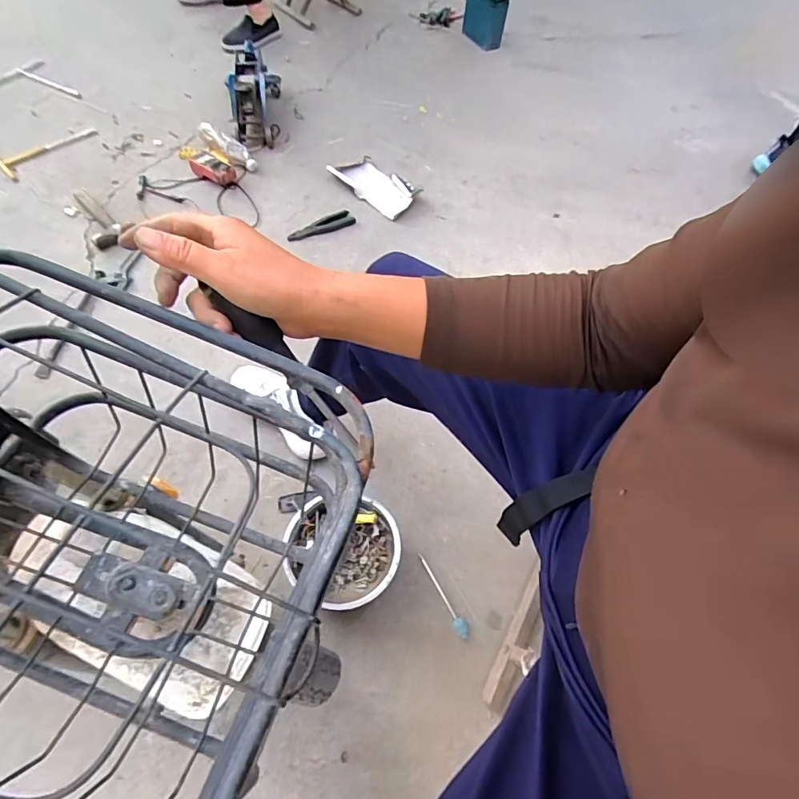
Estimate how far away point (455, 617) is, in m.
0.77
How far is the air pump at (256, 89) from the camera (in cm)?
133.3
